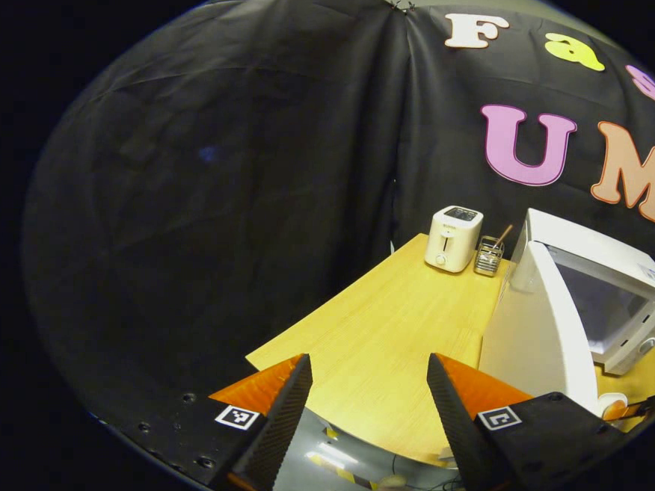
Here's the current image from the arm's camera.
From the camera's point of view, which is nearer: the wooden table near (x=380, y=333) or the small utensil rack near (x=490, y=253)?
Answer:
I'd say the wooden table.
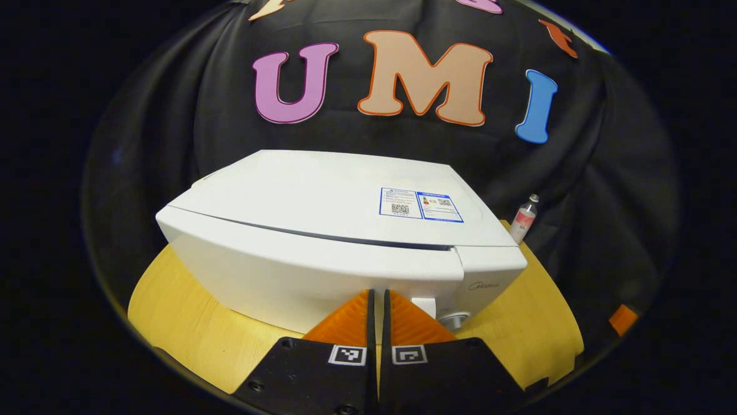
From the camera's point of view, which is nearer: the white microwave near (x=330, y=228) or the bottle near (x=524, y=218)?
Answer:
I'd say the white microwave.
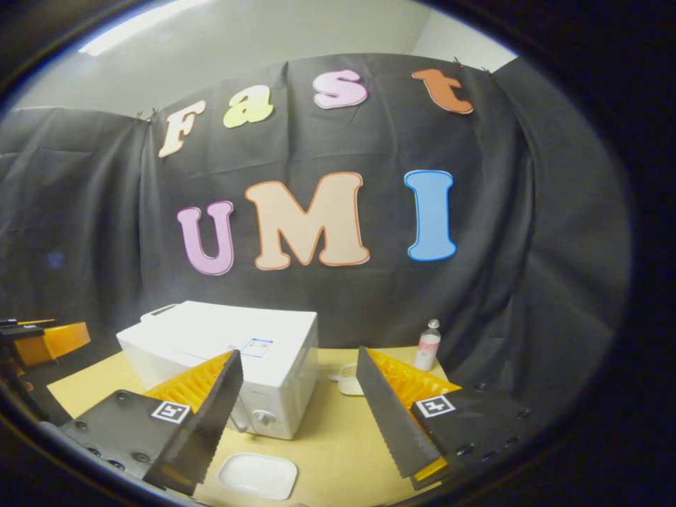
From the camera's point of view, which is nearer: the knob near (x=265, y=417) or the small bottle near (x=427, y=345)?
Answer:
I'd say the knob.
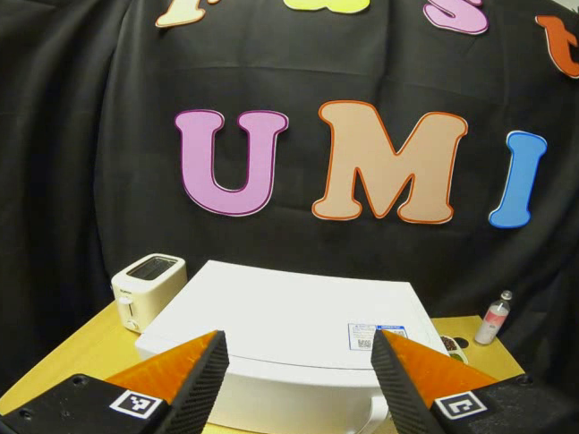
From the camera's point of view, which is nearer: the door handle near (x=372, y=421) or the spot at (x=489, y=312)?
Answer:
I'd say the door handle near (x=372, y=421).
